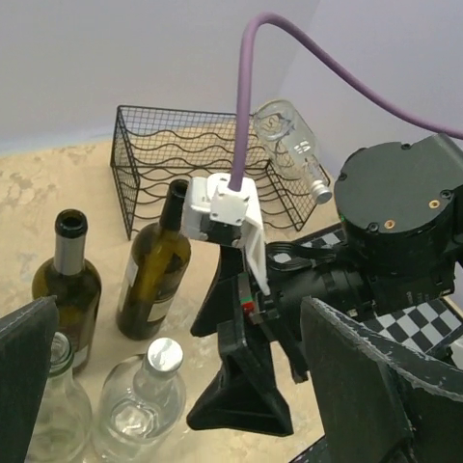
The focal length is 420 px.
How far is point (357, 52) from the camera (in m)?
0.943
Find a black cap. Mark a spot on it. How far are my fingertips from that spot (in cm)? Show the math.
Where the fingertips would meet: pixel (178, 303), depth ≈ 14.8 cm
Black cap: pixel (70, 221), depth ≈ 37.8 cm
Forward = object depth - fingertip depth = 37.8 - 14.8 = 23.0 cm
Right of the fingertips ≈ -11.1 cm
Down from the fingertips ≈ -3.7 cm
Total distance = sqrt(forward^2 + right^2 + down^2) = sqrt(23.0^2 + (-11.1)^2 + (-3.7)^2) = 25.8 cm
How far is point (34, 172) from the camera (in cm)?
79.1
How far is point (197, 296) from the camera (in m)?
0.711
